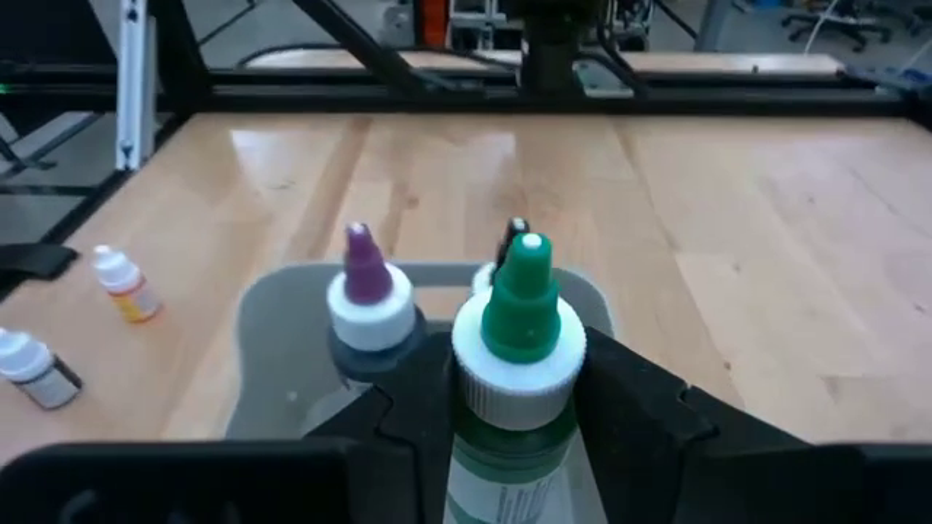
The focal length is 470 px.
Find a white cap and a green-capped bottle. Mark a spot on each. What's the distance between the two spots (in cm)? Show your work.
White cap: at (26, 358), depth ≈ 21.1 cm
Green-capped bottle: at (519, 335), depth ≈ 8.4 cm
Offset across the image ≈ 21.0 cm
Depth offset = 21.1 - 8.4 = 12.7 cm
Straight-line distance = √(offset across the image² + depth offset²) = √(21.0² + 12.7²) = 24.5 cm
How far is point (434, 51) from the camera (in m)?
0.591
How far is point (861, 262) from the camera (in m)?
0.309
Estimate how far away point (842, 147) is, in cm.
42.2
